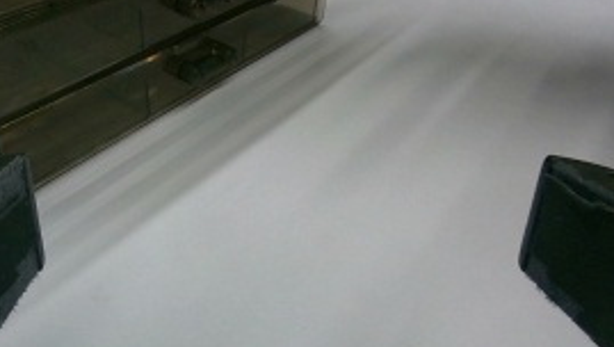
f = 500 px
**Question:** Depth-wise, how much farther is the point at (x=108, y=33) than the spot at pixel (x=1, y=14)? In m, please. Use a full sentence.
**Answer:** The difference in camera distance, the point at (x=108, y=33) minus the spot at pixel (x=1, y=14), is 0.039 m.

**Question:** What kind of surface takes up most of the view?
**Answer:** It is a plain, smooth white surface with soft grey shadows.

**Question:** Relative to the spot at pixel (x=368, y=211), how far back does the spot at pixel (x=571, y=133) sit? In m, please. Use a full sentence.
**Answer:** Depth-wise, the spot at pixel (x=571, y=133) exceeds the spot at pixel (x=368, y=211) by 0.066 m.

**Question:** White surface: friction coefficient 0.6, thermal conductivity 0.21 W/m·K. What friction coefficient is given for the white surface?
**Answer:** 0.6

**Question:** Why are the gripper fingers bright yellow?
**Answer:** They aren't yellow; they are dark, nearly black with a greenish tint.

**Question:** What distance separates the spot at pixel (x=108, y=12) from the camera? In m, please. Use a full sentence.
**Answer:** From where the picture was taken, the spot at pixel (x=108, y=12) is about 0.181 m away.

**Question:** Check whether the distance from the camera to the spot at pixel (x=469, y=270) exceeds 0.4 m. Answer yes or no.
**Answer:** No

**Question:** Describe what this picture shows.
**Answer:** A close view of a plain white surface with two dark gripper fingers at the left and right edges, and a brownish, see-through-looking object with a dark band at the upper left.

